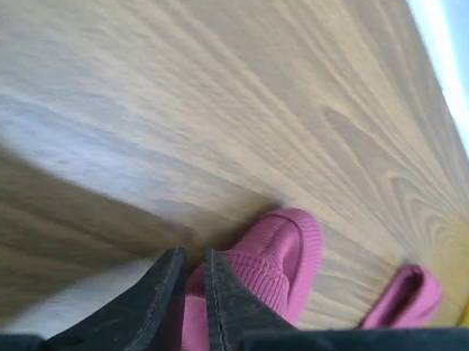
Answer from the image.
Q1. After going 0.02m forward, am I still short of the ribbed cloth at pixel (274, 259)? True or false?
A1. False

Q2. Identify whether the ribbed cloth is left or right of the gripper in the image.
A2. It's right for the ribbed cloth.

